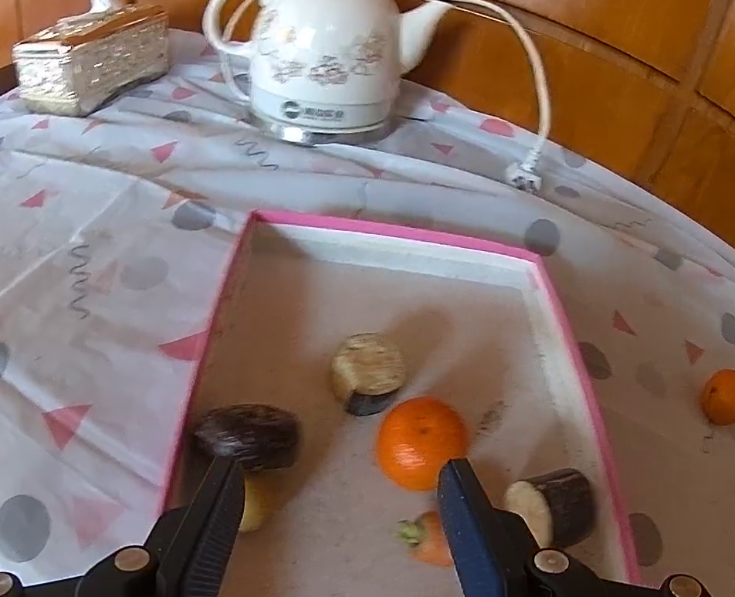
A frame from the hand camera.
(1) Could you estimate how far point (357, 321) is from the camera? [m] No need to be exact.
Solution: Close to 0.26m.
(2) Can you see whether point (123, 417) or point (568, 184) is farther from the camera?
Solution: Point (568, 184) lies farther out.
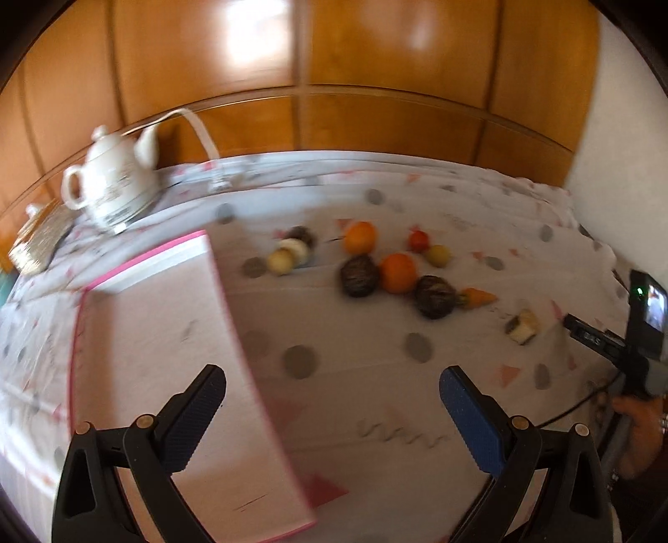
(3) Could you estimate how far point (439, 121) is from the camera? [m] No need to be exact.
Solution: Close to 0.40m.
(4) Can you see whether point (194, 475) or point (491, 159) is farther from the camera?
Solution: Point (491, 159) lies farther out.
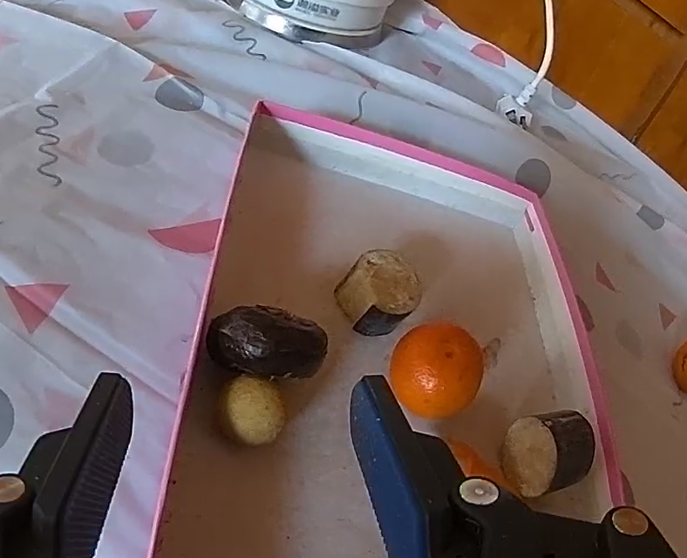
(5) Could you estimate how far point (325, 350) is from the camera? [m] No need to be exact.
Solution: Close to 0.19m.
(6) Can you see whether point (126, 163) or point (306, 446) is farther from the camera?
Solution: Point (126, 163) lies farther out.
